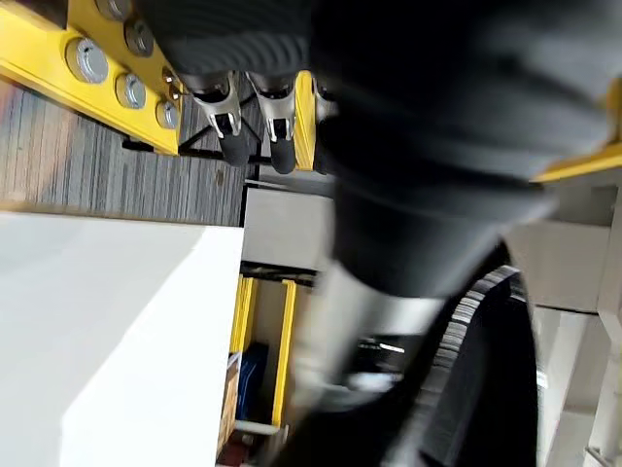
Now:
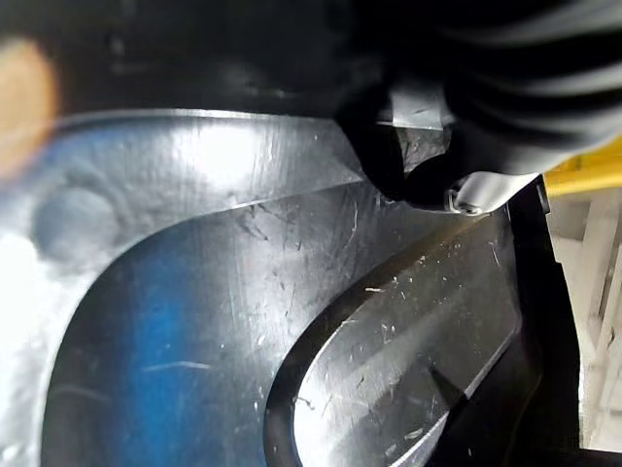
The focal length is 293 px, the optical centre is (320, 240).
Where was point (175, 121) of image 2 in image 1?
out of view
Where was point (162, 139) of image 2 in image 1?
out of view
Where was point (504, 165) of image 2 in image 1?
moved
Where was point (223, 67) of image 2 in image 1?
out of view
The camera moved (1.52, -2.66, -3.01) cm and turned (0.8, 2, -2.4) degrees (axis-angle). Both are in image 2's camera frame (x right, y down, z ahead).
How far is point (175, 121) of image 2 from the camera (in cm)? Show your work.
In image 1: out of view, so can't triangulate
Depth ≈ 5.4 cm
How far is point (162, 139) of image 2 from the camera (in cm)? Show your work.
In image 1: out of view, so can't triangulate
Depth ≈ 5.3 cm
